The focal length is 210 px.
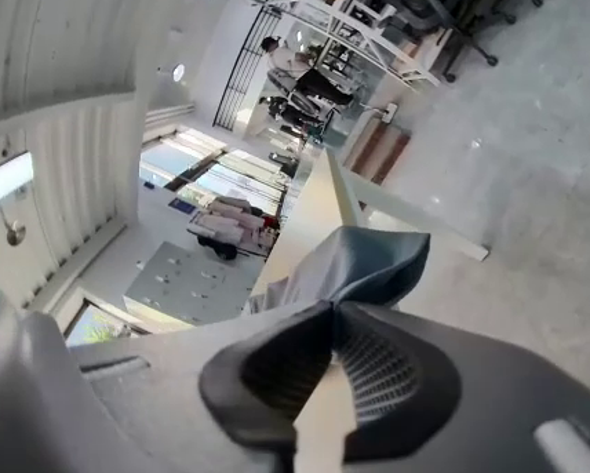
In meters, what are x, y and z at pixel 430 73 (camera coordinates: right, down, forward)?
(1.025, -1.258, 1.085)

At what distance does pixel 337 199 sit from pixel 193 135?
8.05m

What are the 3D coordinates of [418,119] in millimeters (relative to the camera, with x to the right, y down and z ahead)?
(987, -944, 1320)

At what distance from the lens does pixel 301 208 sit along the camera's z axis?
492 millimetres

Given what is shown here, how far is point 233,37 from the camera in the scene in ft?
16.81

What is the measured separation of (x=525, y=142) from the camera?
0.48 meters

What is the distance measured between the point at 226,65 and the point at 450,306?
848.2cm

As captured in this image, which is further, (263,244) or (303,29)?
(303,29)

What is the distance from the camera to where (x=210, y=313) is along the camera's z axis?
2.20 m

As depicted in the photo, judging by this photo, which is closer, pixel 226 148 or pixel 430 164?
pixel 430 164

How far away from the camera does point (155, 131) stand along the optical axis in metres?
5.42

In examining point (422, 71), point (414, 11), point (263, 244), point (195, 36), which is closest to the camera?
point (414, 11)

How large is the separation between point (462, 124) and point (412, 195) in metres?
0.56

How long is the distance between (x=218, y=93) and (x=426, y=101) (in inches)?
296.00

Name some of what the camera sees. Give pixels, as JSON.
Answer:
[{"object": "grey cuff", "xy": [368, 261]}]

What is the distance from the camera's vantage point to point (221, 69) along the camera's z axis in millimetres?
5807

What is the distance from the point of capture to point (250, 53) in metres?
5.46

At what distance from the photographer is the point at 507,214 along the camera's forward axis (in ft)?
1.82
